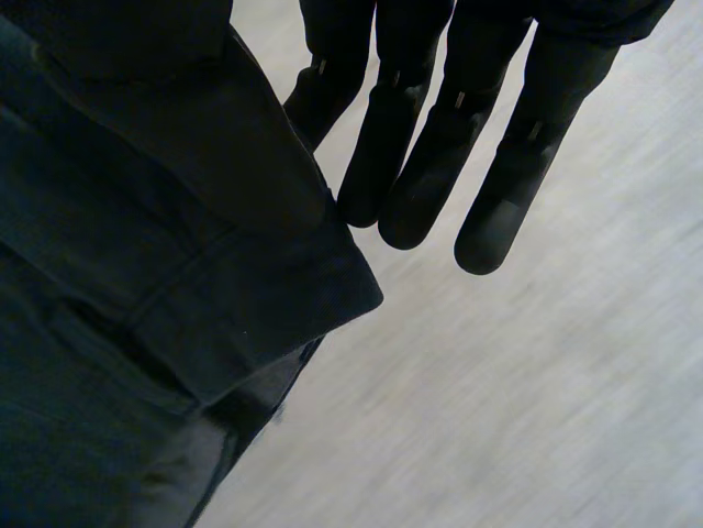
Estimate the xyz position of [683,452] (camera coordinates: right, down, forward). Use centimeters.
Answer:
(39.0, 22.3, 49.7)

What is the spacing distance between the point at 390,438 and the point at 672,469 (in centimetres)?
32.6

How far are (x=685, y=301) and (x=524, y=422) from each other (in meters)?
0.26

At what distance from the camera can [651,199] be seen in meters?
0.57

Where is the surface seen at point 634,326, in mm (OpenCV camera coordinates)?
(356, 81, 533)

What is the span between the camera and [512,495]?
0.48 meters

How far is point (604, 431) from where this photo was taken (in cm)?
50.1

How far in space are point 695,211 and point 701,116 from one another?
14.7 cm

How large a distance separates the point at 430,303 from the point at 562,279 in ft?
0.57

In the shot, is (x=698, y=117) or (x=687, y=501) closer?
(x=687, y=501)

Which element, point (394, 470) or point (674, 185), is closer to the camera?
point (394, 470)

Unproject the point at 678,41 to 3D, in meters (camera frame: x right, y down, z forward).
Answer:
(0.490, -0.324, 0.636)

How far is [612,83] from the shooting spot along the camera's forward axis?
0.62 metres

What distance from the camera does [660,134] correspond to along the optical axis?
23.57 inches

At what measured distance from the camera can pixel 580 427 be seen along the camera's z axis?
1.644 ft

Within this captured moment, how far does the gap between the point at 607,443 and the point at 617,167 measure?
356mm

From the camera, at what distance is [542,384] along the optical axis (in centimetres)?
51.2

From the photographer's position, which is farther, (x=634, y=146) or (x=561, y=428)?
(x=634, y=146)

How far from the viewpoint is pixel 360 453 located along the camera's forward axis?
1.602 ft

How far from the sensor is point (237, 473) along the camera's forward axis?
0.48 meters

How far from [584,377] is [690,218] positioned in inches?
10.49
